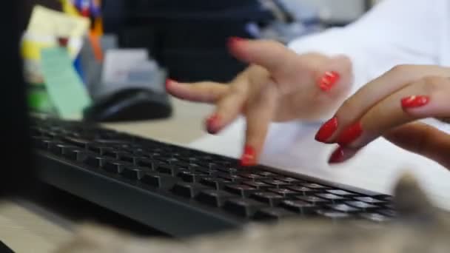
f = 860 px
How far back from the lens is the green sticky note located at (64, 83)?
About 40.3 in
narrower than 0.9 in, the green sticky note located at (64, 83)? Reply YES or NO.
NO
Could you tell me how long the green sticky note located at (64, 83) is in the real world?
About 3.5 in
What's the span of the yellow sticky note located at (57, 23) along its longest direction?
About 2.9 in
how far away is the computer mouse located at (129, 106) from the camera in this shot
About 37.2 in
